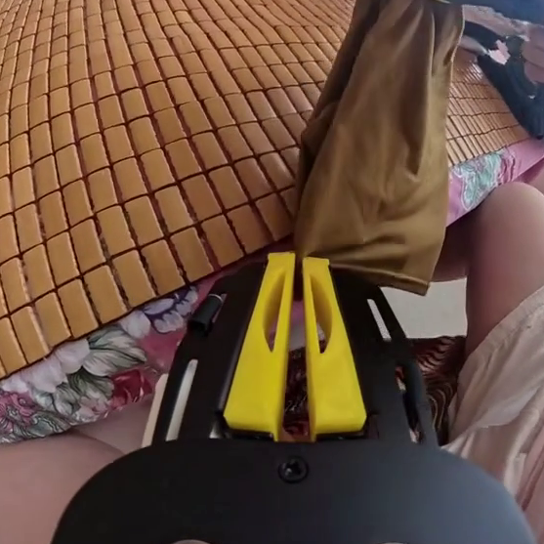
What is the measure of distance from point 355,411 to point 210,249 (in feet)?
0.60

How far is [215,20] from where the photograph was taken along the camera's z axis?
0.28 m

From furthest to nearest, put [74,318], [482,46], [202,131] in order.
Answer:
[482,46] > [202,131] > [74,318]

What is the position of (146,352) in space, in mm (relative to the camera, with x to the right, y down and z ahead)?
(-103, 66, 211)

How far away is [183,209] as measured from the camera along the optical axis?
8.78 inches

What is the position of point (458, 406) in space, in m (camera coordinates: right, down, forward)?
(0.212, 0.163, 0.253)

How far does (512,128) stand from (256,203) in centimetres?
68.0

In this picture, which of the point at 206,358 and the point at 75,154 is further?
the point at 75,154

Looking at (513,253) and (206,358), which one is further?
(513,253)

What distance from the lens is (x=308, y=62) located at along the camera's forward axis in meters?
0.29

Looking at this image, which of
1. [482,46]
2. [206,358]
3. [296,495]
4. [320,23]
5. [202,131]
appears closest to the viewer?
[296,495]

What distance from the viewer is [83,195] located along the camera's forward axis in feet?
0.66

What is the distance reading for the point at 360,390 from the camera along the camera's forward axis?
6.7 centimetres

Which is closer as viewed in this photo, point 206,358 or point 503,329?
point 206,358

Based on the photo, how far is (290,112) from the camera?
0.880 ft

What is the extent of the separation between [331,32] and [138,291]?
1.508 feet

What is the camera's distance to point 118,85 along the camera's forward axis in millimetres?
222

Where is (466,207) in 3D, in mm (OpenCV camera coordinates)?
(314, -102, 368)

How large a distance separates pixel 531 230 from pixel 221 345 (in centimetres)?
44.5

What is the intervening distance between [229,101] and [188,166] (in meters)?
0.09

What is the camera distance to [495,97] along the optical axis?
1.501ft

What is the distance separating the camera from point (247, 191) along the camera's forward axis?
240mm

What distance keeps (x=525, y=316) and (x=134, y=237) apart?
417 millimetres
